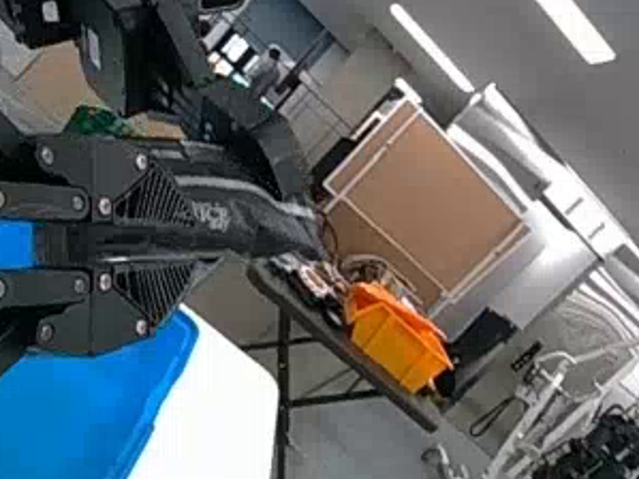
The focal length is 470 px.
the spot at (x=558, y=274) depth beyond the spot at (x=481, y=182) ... 3.9 feet
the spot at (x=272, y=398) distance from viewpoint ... 2.5 feet
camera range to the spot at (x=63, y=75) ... 9.2 feet
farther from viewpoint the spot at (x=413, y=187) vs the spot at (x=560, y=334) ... the spot at (x=560, y=334)
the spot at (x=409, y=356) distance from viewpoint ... 4.7 feet
